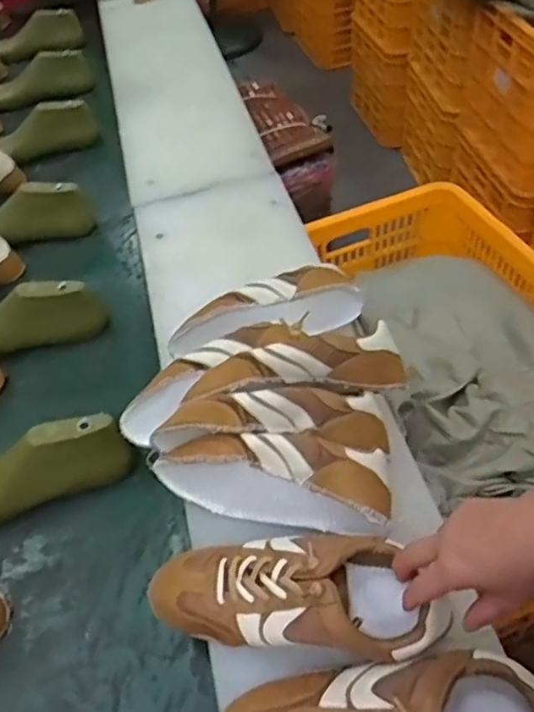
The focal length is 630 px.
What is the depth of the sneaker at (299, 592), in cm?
54.0
